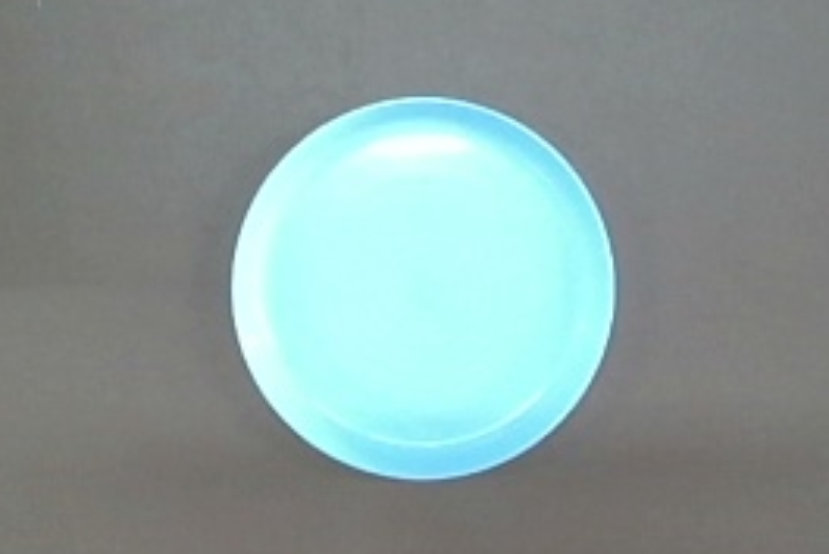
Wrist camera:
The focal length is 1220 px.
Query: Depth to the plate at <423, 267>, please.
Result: 59.9 centimeters
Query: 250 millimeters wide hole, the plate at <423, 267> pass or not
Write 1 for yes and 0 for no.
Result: 1
